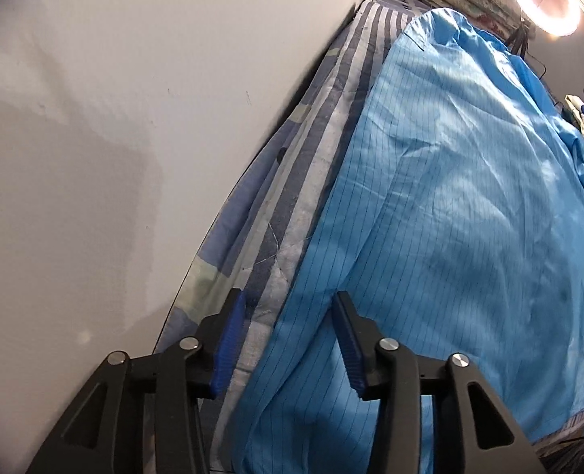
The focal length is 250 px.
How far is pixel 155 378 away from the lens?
67mm

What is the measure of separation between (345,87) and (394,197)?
11.7cm

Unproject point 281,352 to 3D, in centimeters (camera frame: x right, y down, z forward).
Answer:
(-0.5, 5.6, 11.2)

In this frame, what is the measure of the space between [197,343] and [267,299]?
4.7 cm

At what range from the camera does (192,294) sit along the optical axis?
0.125m

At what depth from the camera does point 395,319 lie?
12.2 centimetres

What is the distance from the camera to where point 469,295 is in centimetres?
12.8

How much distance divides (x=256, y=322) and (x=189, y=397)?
6.0cm

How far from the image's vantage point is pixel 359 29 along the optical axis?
266 mm

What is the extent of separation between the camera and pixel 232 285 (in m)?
0.128

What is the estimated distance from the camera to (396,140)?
6.47 inches

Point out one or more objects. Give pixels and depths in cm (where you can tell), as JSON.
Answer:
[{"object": "white wall", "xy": [102, 140]}, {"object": "striped bedsheet", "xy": [284, 205], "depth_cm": 14.3}, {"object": "large light-blue pinstriped coat", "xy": [454, 205], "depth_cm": 14.8}]

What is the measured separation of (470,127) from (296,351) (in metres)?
0.247

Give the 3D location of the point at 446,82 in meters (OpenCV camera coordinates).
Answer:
(0.174, -0.173, 0.199)

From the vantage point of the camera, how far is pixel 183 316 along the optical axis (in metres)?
0.120

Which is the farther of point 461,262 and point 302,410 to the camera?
point 461,262

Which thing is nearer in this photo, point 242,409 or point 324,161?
point 242,409

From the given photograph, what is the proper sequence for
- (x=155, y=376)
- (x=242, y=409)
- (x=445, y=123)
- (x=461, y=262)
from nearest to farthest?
1. (x=155, y=376)
2. (x=242, y=409)
3. (x=461, y=262)
4. (x=445, y=123)
